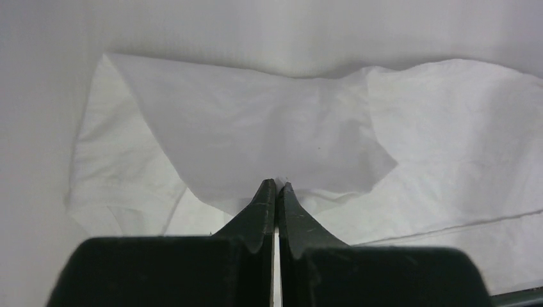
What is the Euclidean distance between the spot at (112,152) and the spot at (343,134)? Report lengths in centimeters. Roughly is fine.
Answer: 22 centimeters
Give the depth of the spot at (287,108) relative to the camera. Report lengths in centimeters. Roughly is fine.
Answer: 26 centimeters
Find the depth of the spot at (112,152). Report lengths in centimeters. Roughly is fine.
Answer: 24 centimeters
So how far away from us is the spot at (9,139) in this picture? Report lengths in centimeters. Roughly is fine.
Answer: 21 centimeters
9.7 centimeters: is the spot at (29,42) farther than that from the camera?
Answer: yep
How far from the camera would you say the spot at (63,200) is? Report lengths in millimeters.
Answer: 237 millimeters
